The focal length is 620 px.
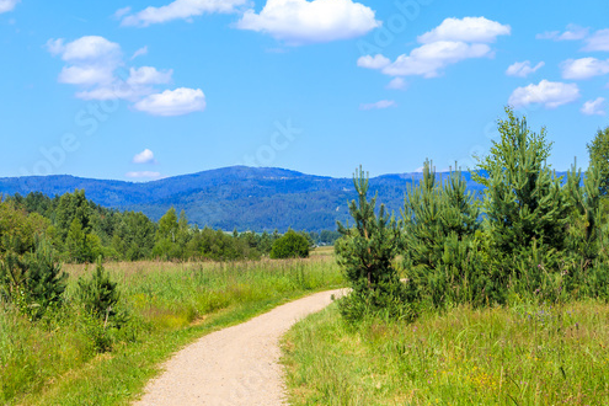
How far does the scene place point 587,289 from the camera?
1411cm

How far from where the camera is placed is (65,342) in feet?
44.9

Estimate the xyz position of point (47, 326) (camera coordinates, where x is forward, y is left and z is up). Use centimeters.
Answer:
(1466, 579, -281)

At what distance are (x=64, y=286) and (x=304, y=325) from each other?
250 inches

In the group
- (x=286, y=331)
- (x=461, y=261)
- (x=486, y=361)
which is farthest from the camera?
(x=286, y=331)

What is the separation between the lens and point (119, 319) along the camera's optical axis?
16.4m

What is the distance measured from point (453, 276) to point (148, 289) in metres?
14.4

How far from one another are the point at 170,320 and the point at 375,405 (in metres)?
11.3

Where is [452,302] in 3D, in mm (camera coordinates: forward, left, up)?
(13231, -3179, -2122)

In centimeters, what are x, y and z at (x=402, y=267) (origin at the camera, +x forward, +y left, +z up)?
(1543, -247, -161)

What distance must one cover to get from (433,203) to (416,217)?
603 millimetres

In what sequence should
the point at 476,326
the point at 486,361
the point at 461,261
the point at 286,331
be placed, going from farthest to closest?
the point at 286,331 > the point at 461,261 > the point at 476,326 > the point at 486,361

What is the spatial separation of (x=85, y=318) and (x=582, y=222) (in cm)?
1244

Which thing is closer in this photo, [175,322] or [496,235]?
[496,235]

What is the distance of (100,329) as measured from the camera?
15.0m

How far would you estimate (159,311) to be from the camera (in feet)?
63.7

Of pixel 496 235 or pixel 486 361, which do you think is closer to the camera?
pixel 486 361

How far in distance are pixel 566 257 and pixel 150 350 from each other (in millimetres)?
9763

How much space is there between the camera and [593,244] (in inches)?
585

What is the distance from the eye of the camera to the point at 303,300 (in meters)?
26.7

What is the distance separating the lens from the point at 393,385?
32.4ft

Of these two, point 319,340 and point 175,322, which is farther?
point 175,322

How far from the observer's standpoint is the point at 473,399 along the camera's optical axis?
7964 millimetres
